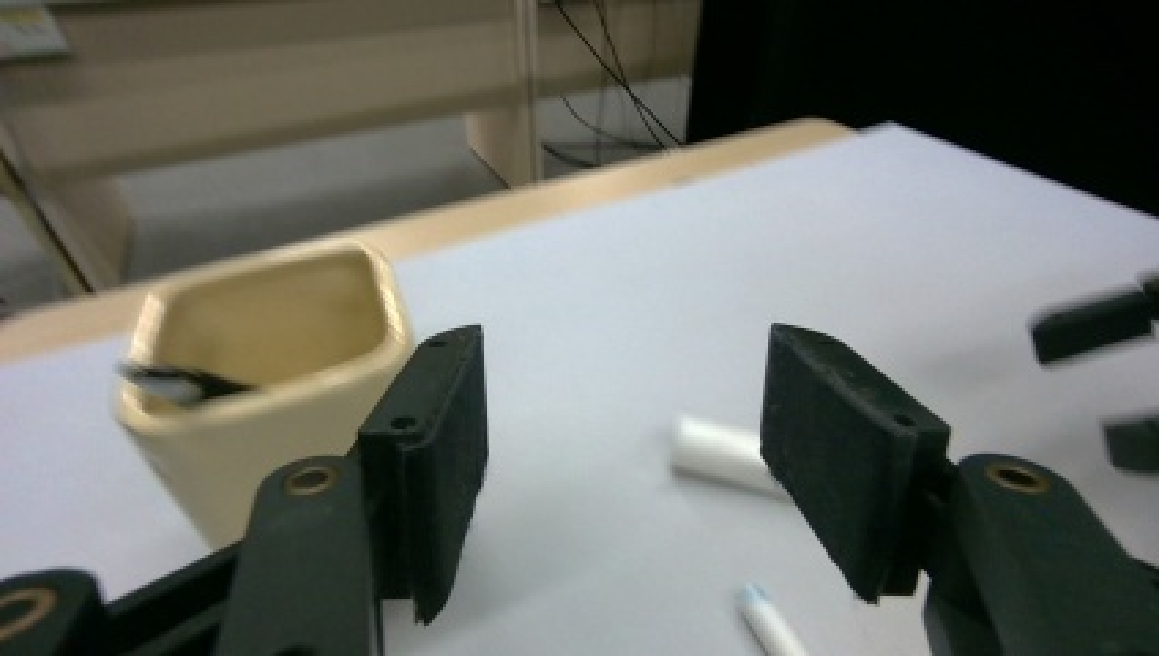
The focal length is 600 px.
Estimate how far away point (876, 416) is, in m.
0.073
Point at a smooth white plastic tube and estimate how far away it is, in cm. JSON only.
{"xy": [714, 446], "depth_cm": 26.6}
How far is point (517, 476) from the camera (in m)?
0.280
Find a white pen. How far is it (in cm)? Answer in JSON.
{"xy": [777, 627], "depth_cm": 21.4}
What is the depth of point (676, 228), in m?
0.468
